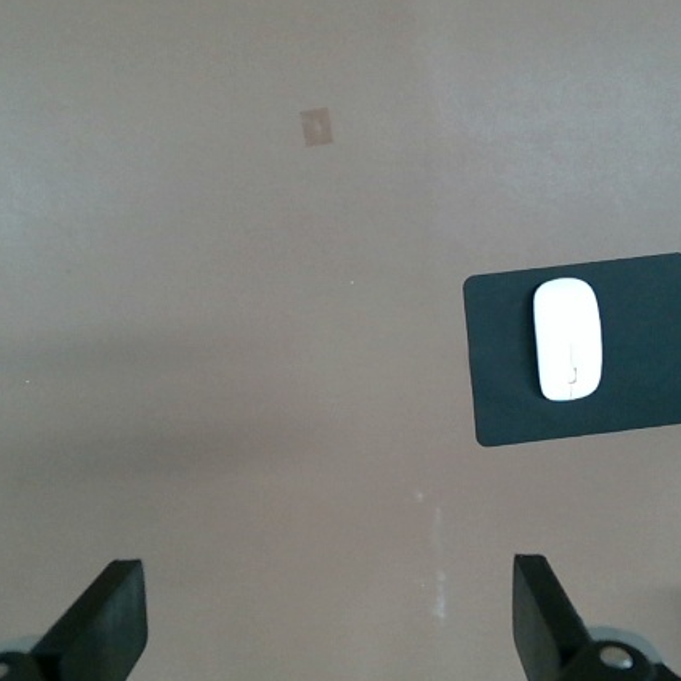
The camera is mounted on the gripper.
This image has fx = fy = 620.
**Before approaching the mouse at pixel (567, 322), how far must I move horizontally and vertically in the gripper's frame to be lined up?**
185 mm right and 38 mm up.

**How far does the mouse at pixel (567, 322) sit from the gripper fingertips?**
Approximately 438 mm.

